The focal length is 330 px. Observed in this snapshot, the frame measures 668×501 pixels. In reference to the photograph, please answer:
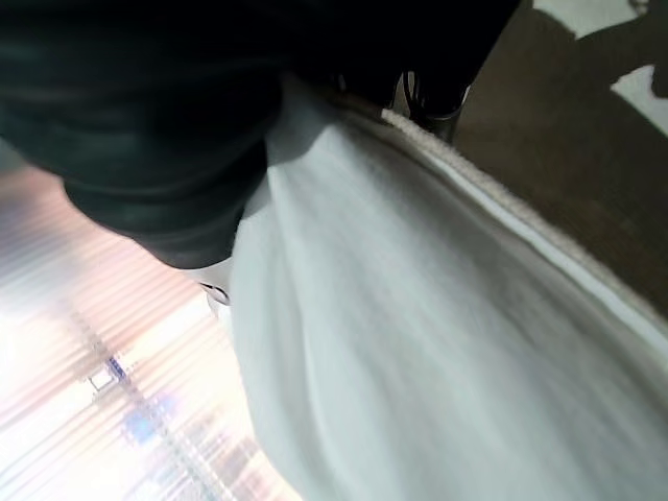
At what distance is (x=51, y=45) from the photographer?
10.1 cm

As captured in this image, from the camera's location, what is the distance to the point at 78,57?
105 mm

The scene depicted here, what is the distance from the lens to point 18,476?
3.915 feet

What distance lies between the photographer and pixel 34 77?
0.11 meters

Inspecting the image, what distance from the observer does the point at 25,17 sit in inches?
3.85

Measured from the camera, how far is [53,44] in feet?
0.33
